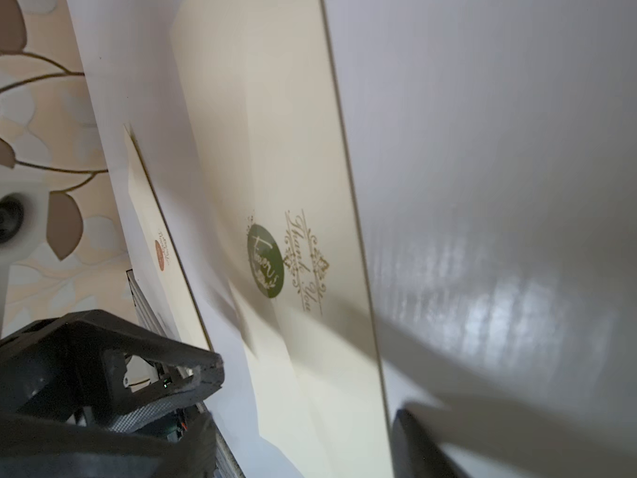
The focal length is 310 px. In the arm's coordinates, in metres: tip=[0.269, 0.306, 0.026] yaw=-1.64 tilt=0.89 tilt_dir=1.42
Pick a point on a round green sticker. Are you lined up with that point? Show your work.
Round green sticker: pixel (266, 261)
Spot straight below the gripper: (359, 389)
Gap right in the picture ≈ -0.056 m
Gap up in the picture ≈ 0.026 m
Picture right, in the arm's axes = (cos(yaw), sin(yaw)) = (cos(-1.64), sin(-1.64)) = (-0.069, -0.998)
Picture up, in the arm's axes = (-sin(yaw), cos(yaw)) = (0.998, -0.069)
Move = gap right * picture right + gap up * picture up = -0.056 * (-0.069, -0.998) + 0.026 * (0.998, -0.069) = (0.030, 0.054) m
Goal = tip + move = (0.269, 0.306) + (0.030, 0.054) = (0.299, 0.360) m
Distance to move = sqrt(0.030^2 + 0.054^2) = 0.062 m
Lined up (within 0.02 m)? 0.062 >= 0.02, so no
